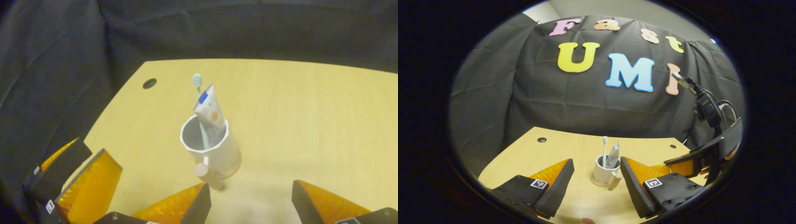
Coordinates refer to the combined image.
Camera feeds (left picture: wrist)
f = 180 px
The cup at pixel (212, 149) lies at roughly 24.8 cm from the camera.
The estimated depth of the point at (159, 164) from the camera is 38.1 cm.
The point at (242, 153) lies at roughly 33.9 cm from the camera.
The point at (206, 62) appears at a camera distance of 60.8 cm.
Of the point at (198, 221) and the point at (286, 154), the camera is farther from the point at (286, 154).
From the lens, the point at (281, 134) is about 33.6 cm away.
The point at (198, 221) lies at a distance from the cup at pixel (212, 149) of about 14.1 cm.
